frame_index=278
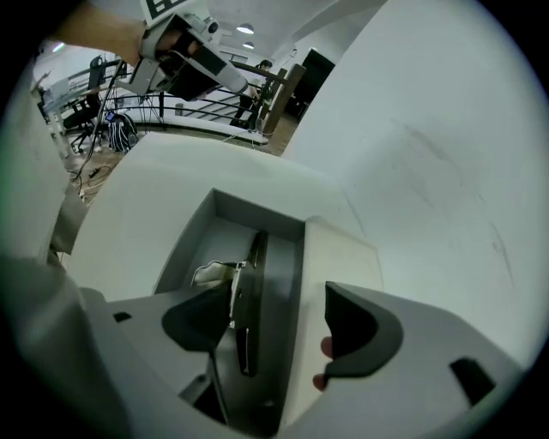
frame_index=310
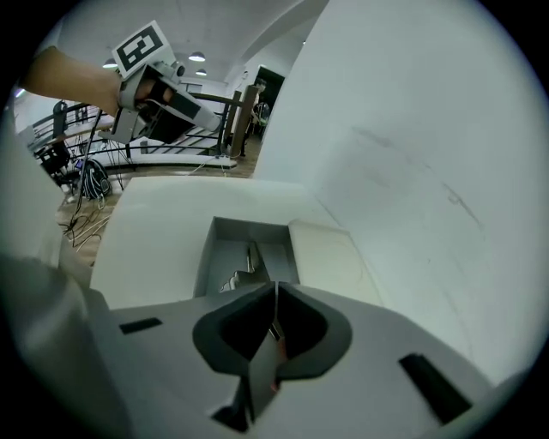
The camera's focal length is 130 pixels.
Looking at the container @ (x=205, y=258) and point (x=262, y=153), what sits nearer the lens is the container @ (x=205, y=258).
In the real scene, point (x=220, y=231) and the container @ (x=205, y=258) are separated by 6 centimetres, point to point.
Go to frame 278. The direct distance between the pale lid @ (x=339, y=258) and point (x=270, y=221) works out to 10 centimetres.
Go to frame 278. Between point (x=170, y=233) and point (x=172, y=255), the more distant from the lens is point (x=170, y=233).
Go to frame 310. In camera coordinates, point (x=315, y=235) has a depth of 22 centimetres.
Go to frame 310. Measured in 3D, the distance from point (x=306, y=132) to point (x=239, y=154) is 193 centimetres.
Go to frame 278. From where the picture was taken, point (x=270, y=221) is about 18 centimetres away.
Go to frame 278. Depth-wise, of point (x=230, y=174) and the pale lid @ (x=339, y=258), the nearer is the pale lid @ (x=339, y=258).
